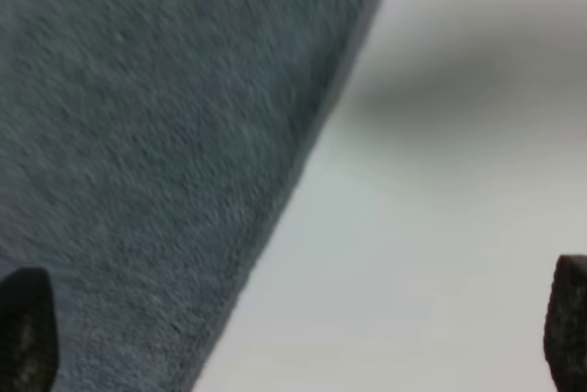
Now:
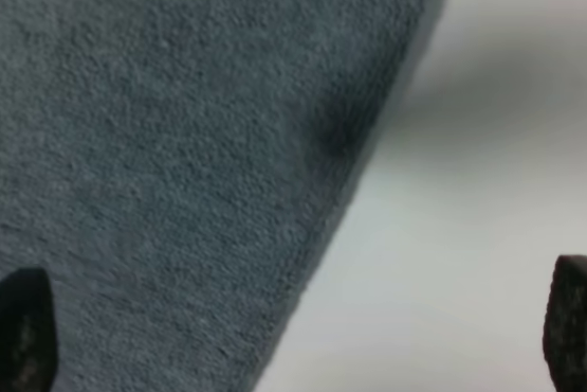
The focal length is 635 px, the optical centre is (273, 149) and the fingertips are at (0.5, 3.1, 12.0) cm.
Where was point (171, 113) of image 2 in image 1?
[125, 102]
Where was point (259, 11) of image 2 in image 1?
[210, 6]
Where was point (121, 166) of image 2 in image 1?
[75, 153]
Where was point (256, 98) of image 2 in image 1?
[207, 87]
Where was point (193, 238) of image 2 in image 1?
[145, 220]
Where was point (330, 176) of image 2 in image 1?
[276, 160]
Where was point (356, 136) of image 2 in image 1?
[300, 123]
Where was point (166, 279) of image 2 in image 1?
[119, 259]
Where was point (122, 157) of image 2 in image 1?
[76, 144]
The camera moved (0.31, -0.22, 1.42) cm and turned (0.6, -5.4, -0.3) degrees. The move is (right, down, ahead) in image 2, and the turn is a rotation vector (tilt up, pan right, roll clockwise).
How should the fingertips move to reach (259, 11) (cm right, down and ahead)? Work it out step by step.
Same point in image 1: (210, 6)
Lens distortion: small
With the camera's turn undone = (210, 6) rotated by (-0.6, 5.4, 0.3) degrees = (271, 13)
Disparity in x = 271 − 259 = 12 px
Pixels from centre = 271 − 273 = -2 px
Depth = (focal length × move right − pixels from centre × move ahead) ÷ disparity = (635 × 0.31 − (-2) × 1.42) ÷ 12 = (196.85 − (-2.84)) ÷ 12 = 199.69 ÷ 12 = 16.6 cm
Right of the camera = (x − centre x) × depth ÷ focal length = (259 − 273) × 16.6 ÷ 635 = -0.4 cm
Down from the camera = (y − centre y) × depth ÷ focal length = (11 − 149) × 16.6 ÷ 635 = -3.6 cm
From the fingertips = (right, down, depth) − fingertips = (-0.4, -3.6, 16.6) − (0.5, 3.1, 12.0) = (-0.9, -6.7, 4.6) cm
Is that point where the fingertips would close? no
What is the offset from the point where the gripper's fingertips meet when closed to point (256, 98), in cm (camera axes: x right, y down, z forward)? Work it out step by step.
Same point in image 1: (207, 87)
Lens distortion: small
With the camera's turn undone = (207, 87) rotated by (-0.6, 5.4, 0.3) degrees = (267, 94)
Disparity in x = 267 − 256 = 11 px
Pixels from centre = 267 − 273 = -6 px
Depth = (focal length × move right − pixels from centre × move ahead) ÷ disparity = (635 × 0.31 − (-6) × 1.42) ÷ 11 = (196.85 − (-8.52)) ÷ 11 = 205.37 ÷ 11 = 18.7 cm
Right of the camera = (x − centre x) × depth ÷ focal length = (256 − 273) × 18.7 ÷ 635 = -0.5 cm
Down from the camera = (y − centre y) × depth ÷ focal length = (98 − 149) × 18.7 ÷ 635 = -1.5 cm
From the fingertips = (right, down, depth) − fingertips = (-0.5, -1.5, 18.7) − (0.5, 3.1, 12.0) = (-1.0, -4.6, 6.7) cm
Is that point where the fingertips would close? no
